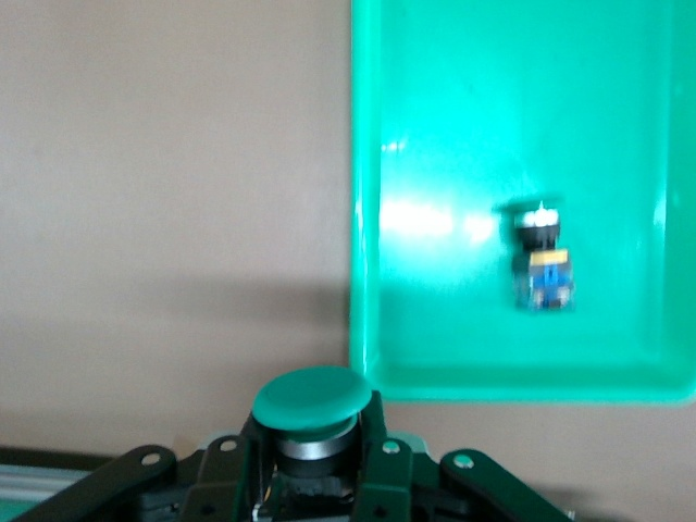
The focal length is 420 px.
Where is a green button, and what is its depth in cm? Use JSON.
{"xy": [308, 399], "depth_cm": 13.4}
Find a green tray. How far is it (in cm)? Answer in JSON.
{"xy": [492, 103], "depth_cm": 30.9}
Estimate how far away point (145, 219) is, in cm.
31.9
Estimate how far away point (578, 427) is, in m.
0.315
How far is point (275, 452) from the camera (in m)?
0.130
